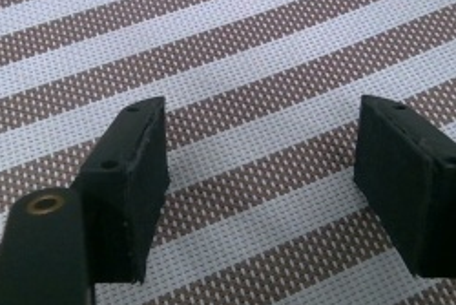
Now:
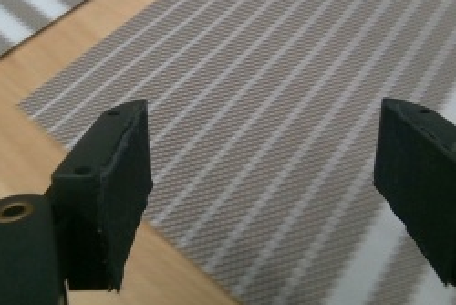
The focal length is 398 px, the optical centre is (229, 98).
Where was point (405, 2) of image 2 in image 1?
out of view
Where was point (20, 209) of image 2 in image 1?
on the gripper
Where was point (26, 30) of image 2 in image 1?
out of view
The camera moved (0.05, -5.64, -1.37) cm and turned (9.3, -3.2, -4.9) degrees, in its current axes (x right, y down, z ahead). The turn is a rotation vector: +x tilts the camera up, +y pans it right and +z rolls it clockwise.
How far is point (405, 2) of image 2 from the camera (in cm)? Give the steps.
In image 1: out of view, so can't triangulate
Depth by eye: about 22.3 cm
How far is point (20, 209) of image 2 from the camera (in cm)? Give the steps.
In image 1: it moves with the camera, so can't triangulate
Depth by eye: about 6.5 cm
